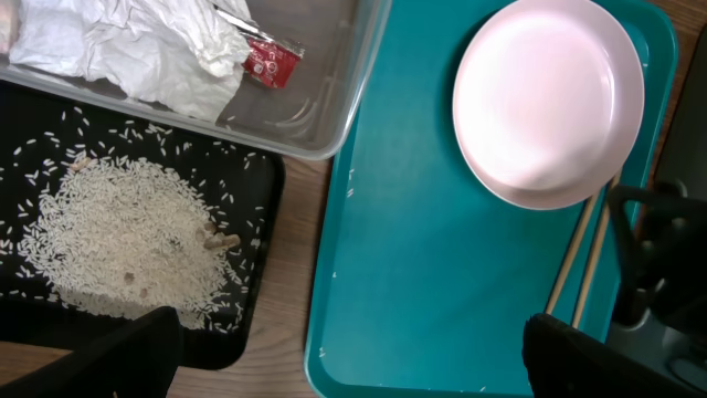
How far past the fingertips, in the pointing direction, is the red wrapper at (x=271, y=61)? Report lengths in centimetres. 20.8 cm along the approach axis.
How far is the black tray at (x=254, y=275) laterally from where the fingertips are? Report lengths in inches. About 3.5 in left, I think.
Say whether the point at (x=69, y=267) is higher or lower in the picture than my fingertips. In the picture, the point at (x=69, y=267) appears higher than the fingertips.
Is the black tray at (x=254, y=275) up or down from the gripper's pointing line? It's down.
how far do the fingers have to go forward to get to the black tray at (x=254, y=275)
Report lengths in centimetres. 18.6 cm.
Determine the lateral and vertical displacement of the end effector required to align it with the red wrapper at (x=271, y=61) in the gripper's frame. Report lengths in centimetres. Go 6.1 cm left and 4.8 cm up.
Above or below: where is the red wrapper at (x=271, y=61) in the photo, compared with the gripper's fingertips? In the photo, the red wrapper at (x=271, y=61) is above the gripper's fingertips.
